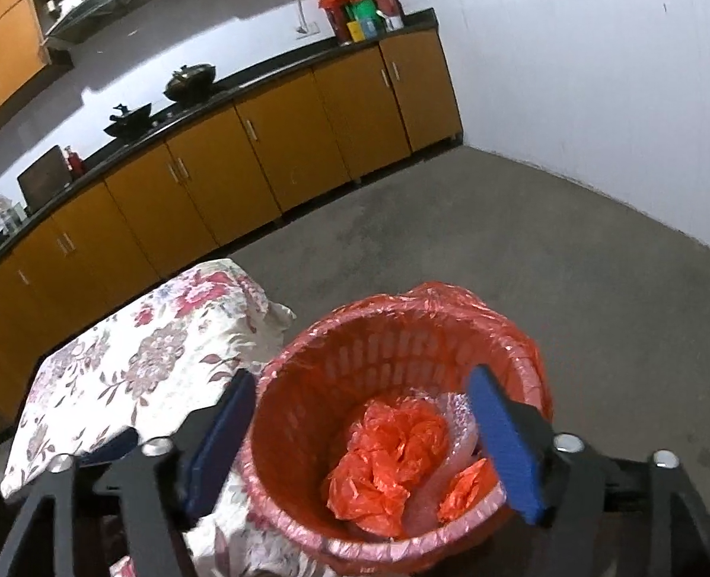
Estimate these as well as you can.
Find the distance between pixel <592, 73> and the camera. Report lengths in meters. Leave out the unit.

1.00

Estimate the distance between the camera and pixel <321, 149>. Report lengths in meters. Leave out the unit.

1.80

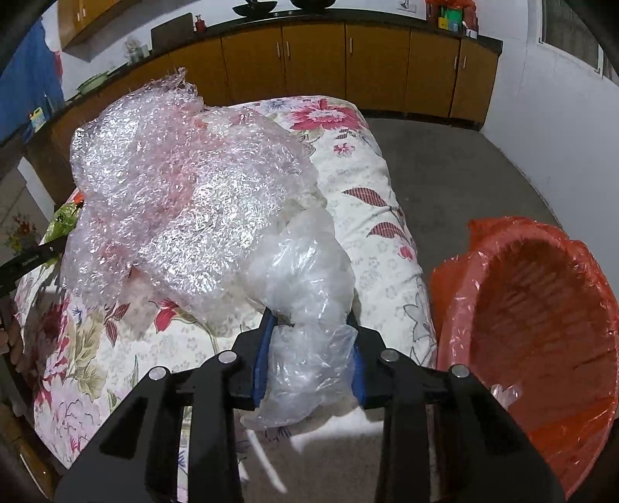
Find the distance between pixel <368, 83> and the camera. Report lengths in meters. Leave out the unit.

1.25

Estimate the distance between the camera and pixel <157, 412>. Report lengths in meters. Leave out the unit.

0.05

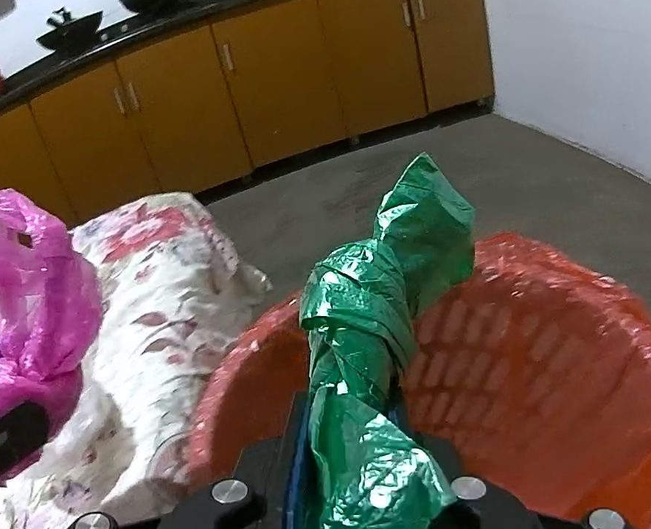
Find the distance between pixel <253, 234> and the camera. Report lengths in meters. Leave out the unit.

1.53

Estimate the distance between the camera and pixel <605, 348>. Report lengths in meters. Leave out the unit.

0.25

